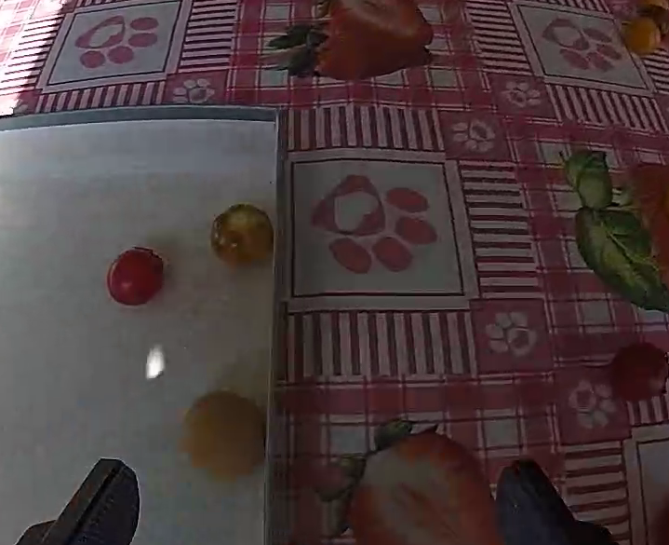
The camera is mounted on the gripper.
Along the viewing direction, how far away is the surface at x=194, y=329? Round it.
around 20 cm
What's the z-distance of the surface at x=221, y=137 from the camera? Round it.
around 21 cm
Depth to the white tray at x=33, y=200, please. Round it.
around 22 cm
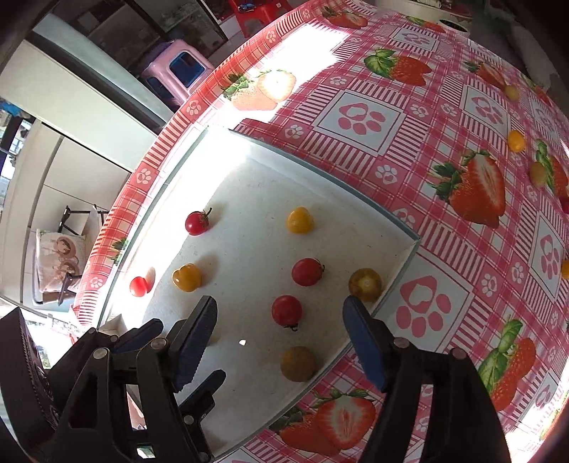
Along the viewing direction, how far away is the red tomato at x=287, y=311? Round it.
around 14 cm
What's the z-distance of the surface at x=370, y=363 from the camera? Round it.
around 7 cm
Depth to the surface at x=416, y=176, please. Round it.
around 15 cm
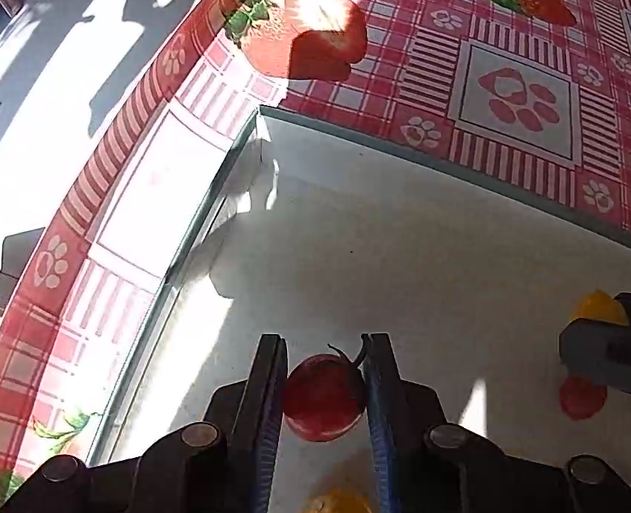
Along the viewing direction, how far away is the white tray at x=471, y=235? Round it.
around 18 cm
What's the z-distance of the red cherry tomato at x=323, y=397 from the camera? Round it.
around 11 cm
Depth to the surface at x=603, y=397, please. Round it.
around 15 cm
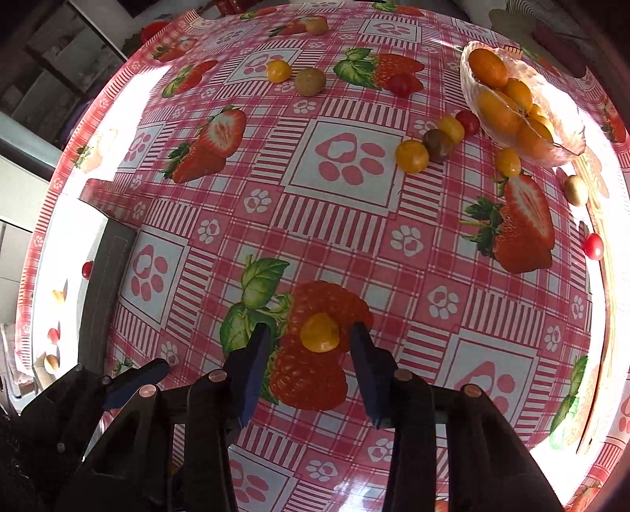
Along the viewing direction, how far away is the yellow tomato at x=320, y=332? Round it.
around 11 cm
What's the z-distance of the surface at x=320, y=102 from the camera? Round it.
around 16 cm
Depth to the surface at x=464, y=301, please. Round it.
around 12 cm
